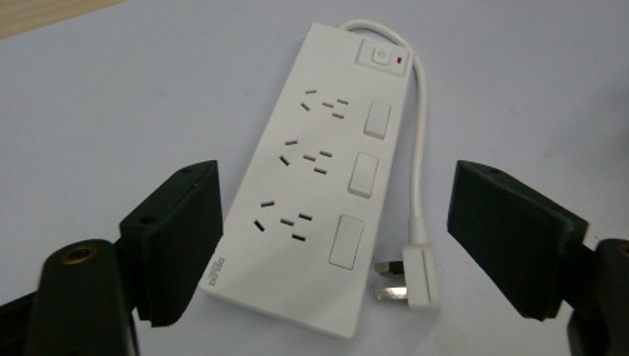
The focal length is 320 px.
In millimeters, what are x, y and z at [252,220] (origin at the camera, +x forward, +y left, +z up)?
(183, 35, -24)

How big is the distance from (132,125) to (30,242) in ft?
0.31

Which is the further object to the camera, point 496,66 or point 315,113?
point 496,66

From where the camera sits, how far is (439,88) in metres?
0.27

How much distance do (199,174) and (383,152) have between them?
138mm

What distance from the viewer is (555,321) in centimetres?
19.6

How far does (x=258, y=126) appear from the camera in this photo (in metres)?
0.24

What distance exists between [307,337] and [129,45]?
26.0 centimetres

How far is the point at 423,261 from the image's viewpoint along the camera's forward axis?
0.556ft

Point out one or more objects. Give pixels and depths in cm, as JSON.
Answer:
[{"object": "plug", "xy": [411, 279], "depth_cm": 16.7}, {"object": "white power strip", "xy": [315, 178], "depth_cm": 19.5}]

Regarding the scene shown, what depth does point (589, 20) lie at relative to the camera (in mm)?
325

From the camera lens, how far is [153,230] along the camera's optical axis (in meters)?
0.07

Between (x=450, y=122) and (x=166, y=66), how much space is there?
229 mm

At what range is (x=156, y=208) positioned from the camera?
2.94 inches

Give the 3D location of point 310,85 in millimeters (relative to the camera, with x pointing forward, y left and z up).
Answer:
(227, 3, 66)

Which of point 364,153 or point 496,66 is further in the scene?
point 496,66

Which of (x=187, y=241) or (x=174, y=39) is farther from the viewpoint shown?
(x=174, y=39)

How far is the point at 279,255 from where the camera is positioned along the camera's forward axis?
17.6 centimetres
